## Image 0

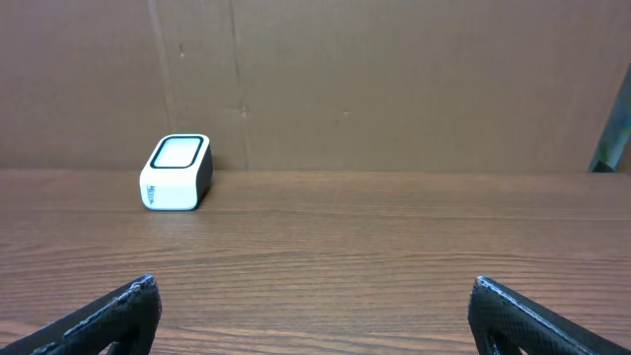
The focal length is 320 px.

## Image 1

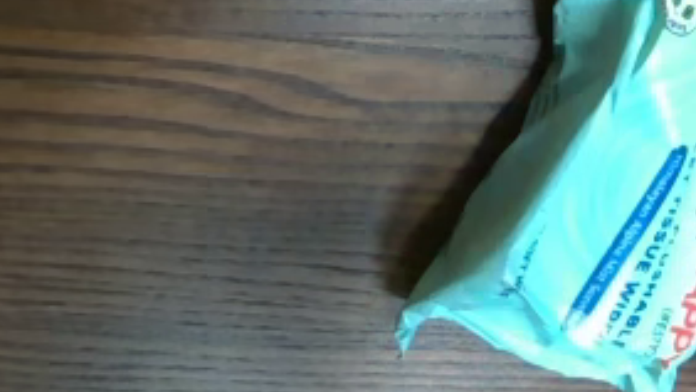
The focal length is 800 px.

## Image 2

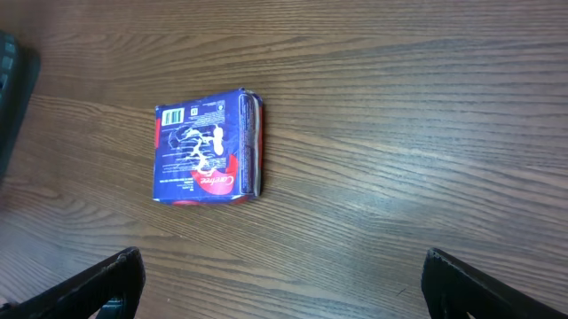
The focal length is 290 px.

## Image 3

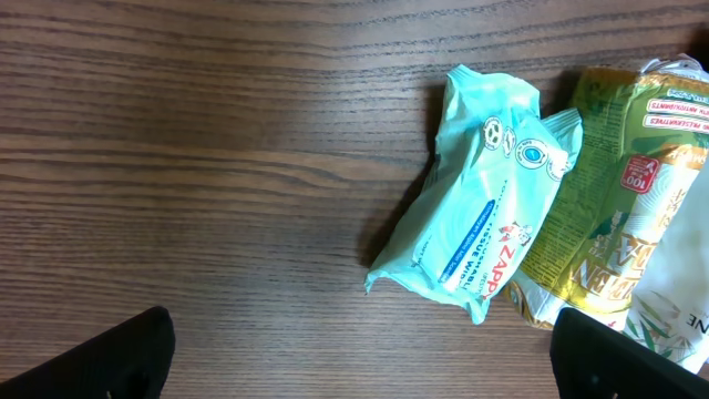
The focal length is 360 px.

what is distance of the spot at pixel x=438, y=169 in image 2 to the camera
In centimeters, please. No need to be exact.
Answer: Depth: 28 cm.
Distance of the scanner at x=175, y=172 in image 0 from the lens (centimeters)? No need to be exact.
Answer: That's 50 cm.
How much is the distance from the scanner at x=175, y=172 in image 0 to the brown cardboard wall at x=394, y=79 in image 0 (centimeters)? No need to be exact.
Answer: That's roughly 40 cm.
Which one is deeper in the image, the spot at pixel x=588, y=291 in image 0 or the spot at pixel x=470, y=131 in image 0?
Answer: The spot at pixel x=470, y=131 in image 0 is the more distant one.
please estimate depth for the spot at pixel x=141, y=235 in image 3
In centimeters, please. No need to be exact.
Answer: Estimated at 19 cm.
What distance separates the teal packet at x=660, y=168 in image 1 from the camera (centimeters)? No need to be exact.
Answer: Roughly 17 cm from the viewpoint.
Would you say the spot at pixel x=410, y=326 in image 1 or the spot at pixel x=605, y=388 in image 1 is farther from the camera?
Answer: My answer is the spot at pixel x=605, y=388 in image 1.
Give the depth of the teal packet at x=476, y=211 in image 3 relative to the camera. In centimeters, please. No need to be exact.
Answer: Looks like 17 cm.
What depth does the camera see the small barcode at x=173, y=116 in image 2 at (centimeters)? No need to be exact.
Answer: Looks like 34 cm.
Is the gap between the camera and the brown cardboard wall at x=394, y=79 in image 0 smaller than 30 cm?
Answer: no
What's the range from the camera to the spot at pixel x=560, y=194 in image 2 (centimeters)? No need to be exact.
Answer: 25 cm.
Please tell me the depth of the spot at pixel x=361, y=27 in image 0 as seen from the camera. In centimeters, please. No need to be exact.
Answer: It's 54 cm away.
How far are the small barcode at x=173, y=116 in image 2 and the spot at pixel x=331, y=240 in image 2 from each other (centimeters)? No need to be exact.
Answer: The distance is about 23 cm.
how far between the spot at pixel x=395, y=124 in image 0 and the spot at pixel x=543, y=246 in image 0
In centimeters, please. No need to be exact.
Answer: 30 cm or so.
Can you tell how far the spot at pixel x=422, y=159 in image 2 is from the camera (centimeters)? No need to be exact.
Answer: Somewhere near 29 cm.
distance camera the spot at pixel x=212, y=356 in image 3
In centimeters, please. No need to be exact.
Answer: The depth is 22 cm.
